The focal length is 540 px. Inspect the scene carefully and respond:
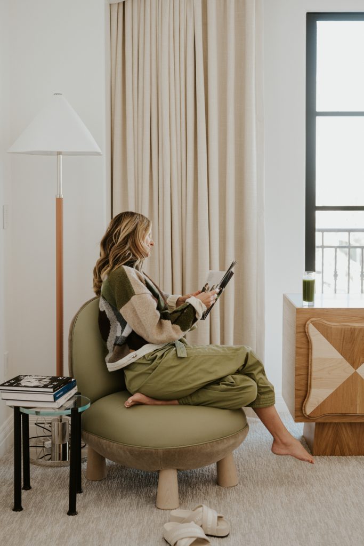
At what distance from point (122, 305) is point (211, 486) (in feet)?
2.86

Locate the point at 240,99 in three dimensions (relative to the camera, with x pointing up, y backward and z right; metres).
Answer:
(1.01, -3.15, 0.34)

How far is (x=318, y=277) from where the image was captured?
354 centimetres

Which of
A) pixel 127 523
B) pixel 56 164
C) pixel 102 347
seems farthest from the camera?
pixel 56 164

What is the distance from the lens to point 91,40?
2.87 m

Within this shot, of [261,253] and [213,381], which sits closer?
[213,381]

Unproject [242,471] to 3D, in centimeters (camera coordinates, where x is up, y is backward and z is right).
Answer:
(-91, -247, 28)

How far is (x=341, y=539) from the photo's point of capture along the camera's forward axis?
74.5 inches

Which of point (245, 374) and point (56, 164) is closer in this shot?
point (245, 374)

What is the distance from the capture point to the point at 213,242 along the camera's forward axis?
10.2 ft

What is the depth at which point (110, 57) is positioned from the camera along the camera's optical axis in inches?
123

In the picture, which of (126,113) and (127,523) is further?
(126,113)

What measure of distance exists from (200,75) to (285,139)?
2.18ft

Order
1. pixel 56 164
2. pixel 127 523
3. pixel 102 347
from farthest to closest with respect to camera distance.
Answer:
1. pixel 56 164
2. pixel 102 347
3. pixel 127 523

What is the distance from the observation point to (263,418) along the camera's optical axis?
2.35m

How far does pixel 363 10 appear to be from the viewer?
332cm

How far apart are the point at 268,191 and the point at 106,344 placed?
5.18ft

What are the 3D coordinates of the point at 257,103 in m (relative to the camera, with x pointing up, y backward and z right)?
(0.98, -3.13, 0.44)

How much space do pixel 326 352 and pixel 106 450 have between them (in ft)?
3.59

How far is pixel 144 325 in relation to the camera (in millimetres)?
2170

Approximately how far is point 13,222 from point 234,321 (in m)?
1.39

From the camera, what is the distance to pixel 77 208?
2.91 metres

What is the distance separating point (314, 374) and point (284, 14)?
2173mm
